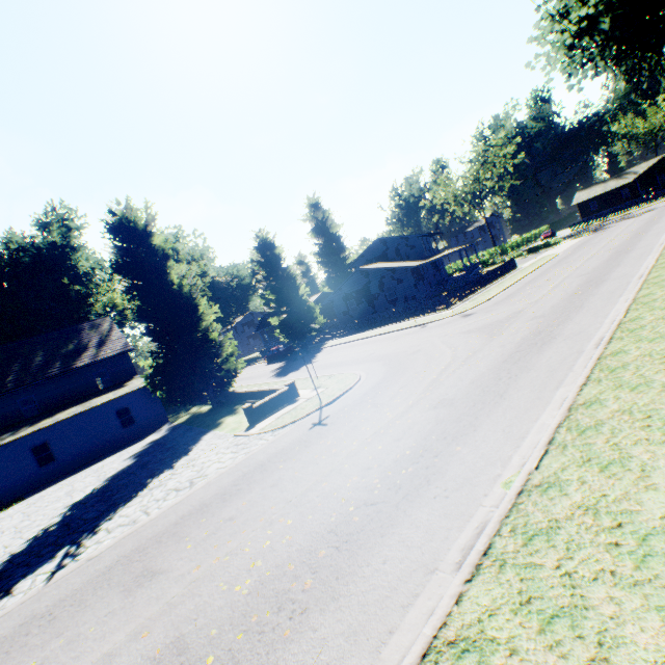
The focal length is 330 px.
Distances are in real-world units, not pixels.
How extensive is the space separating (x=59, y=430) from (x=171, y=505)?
18.9 meters

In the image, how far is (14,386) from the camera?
25469mm

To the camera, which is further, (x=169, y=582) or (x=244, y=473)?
(x=244, y=473)

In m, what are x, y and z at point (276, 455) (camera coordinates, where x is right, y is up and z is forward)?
(-1.79, -3.98, 10.73)

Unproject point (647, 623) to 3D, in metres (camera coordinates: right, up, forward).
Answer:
(2.88, -2.66, 3.03)

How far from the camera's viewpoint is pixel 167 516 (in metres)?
9.45

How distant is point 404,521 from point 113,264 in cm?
2393

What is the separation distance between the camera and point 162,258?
23906 millimetres

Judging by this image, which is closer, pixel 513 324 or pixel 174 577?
pixel 174 577

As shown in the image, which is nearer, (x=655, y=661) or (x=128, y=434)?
(x=655, y=661)

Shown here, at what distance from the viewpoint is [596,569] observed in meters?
3.64

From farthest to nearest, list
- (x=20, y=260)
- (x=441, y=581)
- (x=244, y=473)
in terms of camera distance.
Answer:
(x=20, y=260), (x=244, y=473), (x=441, y=581)

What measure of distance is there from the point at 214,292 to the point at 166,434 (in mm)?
53501

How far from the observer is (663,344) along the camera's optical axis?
7.83 meters

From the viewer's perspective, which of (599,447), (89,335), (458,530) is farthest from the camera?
(89,335)

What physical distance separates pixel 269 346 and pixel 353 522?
58.5 metres

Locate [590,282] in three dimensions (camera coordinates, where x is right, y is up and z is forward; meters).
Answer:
(13.27, 2.59, 17.09)

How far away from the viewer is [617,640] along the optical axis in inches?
118

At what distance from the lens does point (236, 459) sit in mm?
11789

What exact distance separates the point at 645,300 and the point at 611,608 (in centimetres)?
1161

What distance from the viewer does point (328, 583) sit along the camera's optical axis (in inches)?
197

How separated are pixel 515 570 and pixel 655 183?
3325 inches

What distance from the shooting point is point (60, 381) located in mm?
27172
